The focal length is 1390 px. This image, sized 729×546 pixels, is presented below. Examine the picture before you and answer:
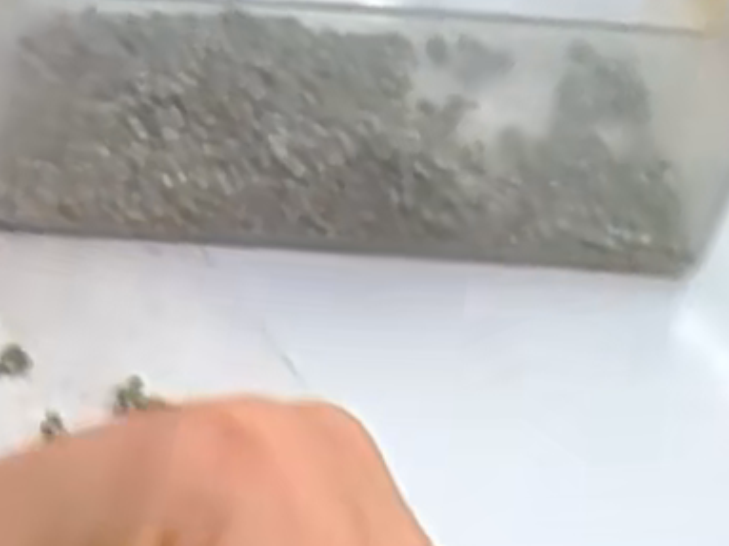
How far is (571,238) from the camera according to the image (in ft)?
1.070

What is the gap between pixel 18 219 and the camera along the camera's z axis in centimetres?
31.9

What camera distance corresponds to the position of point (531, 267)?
0.331 metres

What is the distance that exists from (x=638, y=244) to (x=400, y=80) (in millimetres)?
75

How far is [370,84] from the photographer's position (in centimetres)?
35.9

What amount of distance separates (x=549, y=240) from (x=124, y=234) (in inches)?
3.89

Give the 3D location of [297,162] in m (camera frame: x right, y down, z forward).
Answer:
(-0.015, -0.025, 0.309)

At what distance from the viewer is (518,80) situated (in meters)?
0.376

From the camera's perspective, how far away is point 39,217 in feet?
1.047

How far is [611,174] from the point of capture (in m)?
0.335

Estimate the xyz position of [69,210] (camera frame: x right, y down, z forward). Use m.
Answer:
(-0.069, -0.015, 0.318)

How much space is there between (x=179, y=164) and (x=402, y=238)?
55 mm

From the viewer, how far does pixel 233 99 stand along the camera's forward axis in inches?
12.67

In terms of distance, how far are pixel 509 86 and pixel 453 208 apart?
0.227ft

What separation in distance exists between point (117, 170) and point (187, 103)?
0.076ft

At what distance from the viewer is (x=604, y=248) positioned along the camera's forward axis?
0.328 metres

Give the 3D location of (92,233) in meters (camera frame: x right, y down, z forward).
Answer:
(-0.064, -0.009, 0.321)
